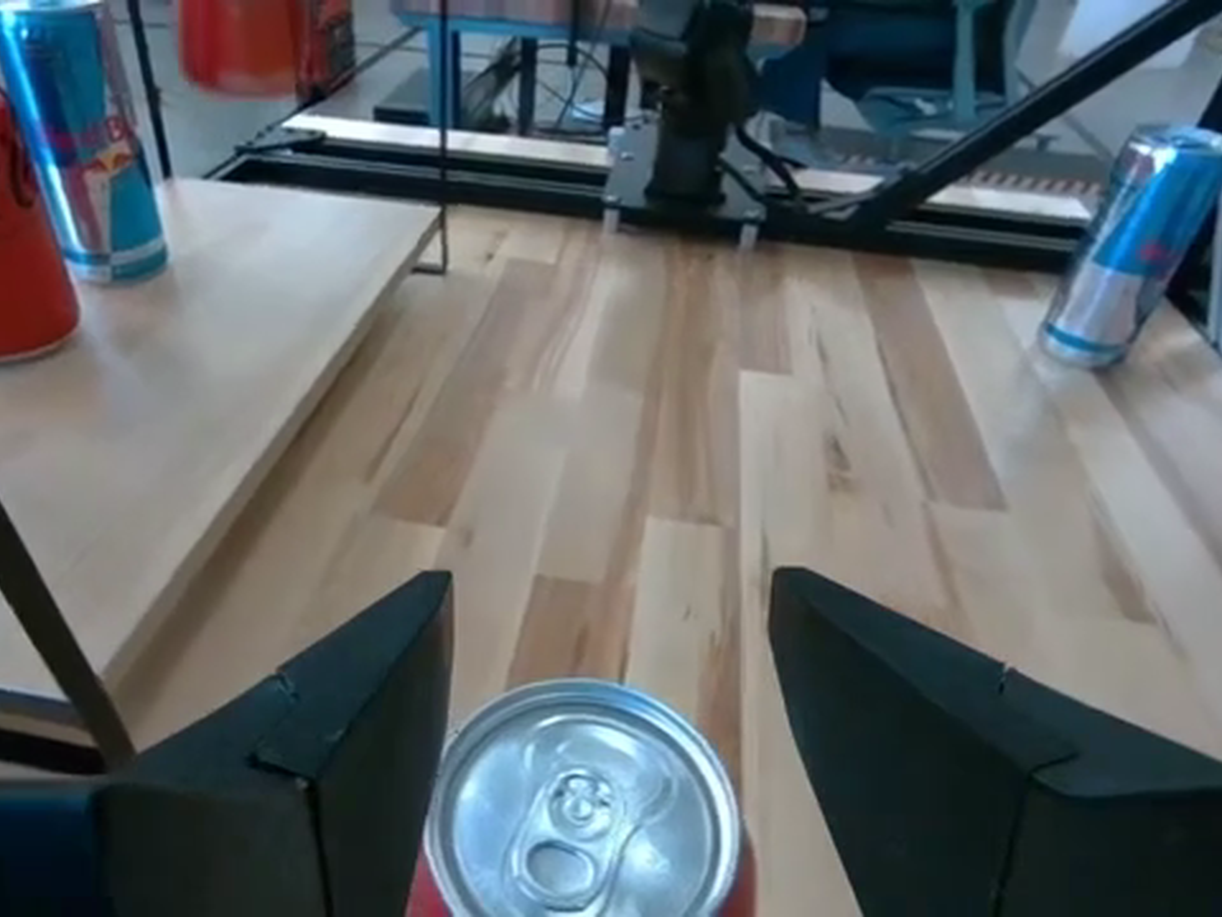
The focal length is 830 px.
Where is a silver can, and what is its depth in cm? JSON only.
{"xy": [581, 818], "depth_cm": 13.8}
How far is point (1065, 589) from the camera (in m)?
0.362
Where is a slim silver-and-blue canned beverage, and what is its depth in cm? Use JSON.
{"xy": [1177, 161], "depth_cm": 43.5}
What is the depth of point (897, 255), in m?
0.641
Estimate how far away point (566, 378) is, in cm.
48.0
